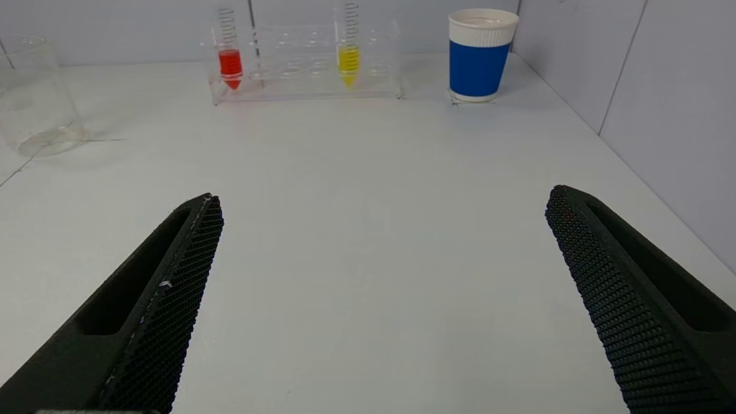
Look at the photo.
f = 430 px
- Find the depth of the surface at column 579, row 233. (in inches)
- Maybe 4.3 inches.
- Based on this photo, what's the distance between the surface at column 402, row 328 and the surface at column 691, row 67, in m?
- Around 0.297 metres.
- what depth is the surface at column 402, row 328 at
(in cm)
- I'd estimate 26.3 centimetres.
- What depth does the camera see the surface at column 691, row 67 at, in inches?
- I'd estimate 13.3 inches.
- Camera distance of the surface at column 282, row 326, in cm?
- About 26.4 centimetres.
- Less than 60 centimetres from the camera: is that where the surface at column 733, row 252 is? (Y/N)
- Y
